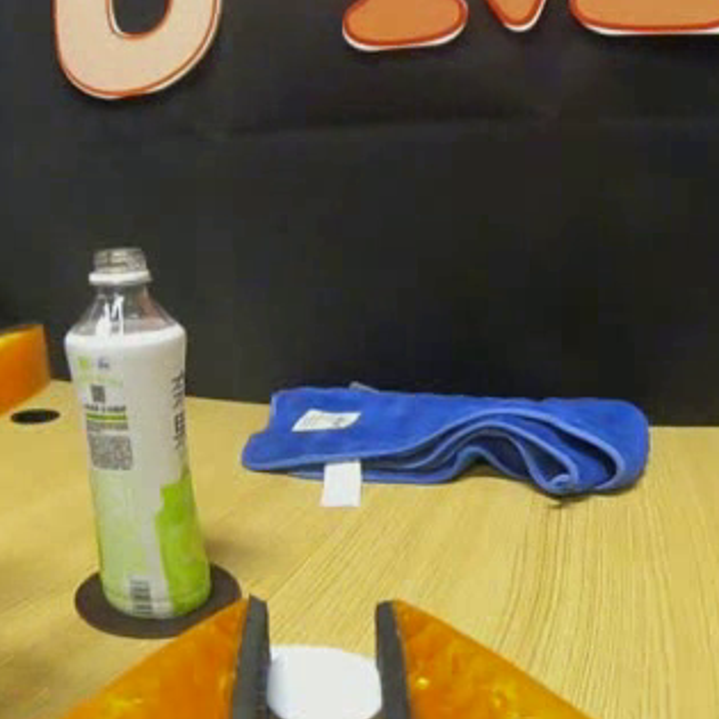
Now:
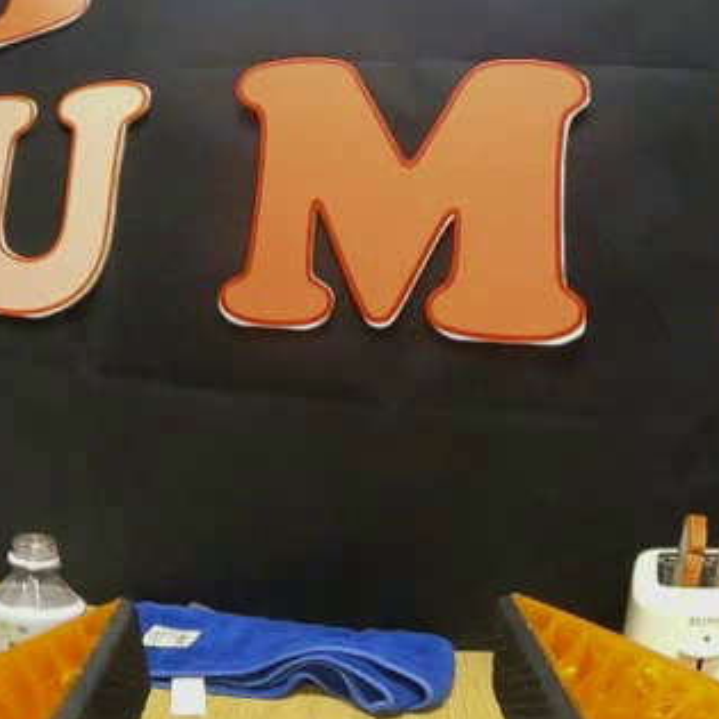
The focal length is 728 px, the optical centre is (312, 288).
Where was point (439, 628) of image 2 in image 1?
[627, 393]
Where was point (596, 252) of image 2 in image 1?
out of view
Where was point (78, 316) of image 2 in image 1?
[200, 78]
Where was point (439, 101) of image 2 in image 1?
out of view
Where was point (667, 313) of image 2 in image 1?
out of view
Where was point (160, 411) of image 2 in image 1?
[299, 167]
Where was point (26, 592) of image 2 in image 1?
[121, 330]
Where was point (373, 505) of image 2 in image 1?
[544, 245]
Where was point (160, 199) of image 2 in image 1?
out of view
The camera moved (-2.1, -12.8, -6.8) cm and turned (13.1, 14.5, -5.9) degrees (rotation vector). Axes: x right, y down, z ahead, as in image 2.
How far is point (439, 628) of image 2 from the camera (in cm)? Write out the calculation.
In image 1: (627, 393)
Lens distortion: too large to triangulate
Depth by eye ≈ 65.4 cm
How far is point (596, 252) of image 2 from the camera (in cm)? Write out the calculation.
In image 1: out of view, so can't triangulate
Depth by eye ≈ 63.1 cm
